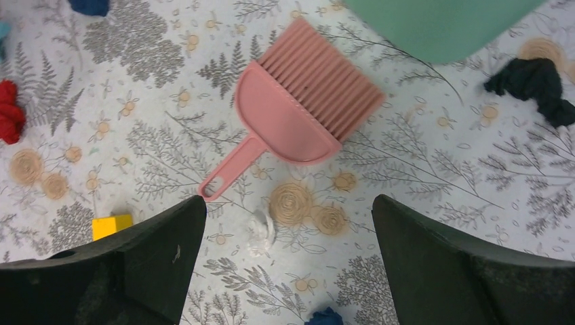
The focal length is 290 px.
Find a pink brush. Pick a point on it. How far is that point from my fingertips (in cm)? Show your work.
Where the fingertips would meet: pixel (288, 201), depth ~ 14.9 cm
Pink brush: pixel (306, 97), depth ~ 28.4 cm
Forward = object depth - fingertip depth = 28.4 - 14.9 = 13.5 cm
Right of the fingertips ~ 1.6 cm
Down from the fingertips ~ -8.4 cm
Straight-line distance = sqrt(forward**2 + right**2 + down**2) = sqrt(13.5**2 + 1.6**2 + (-8.4)**2) = 16.0 cm
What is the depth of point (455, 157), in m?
0.269
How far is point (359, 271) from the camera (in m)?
0.273
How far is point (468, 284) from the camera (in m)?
0.069
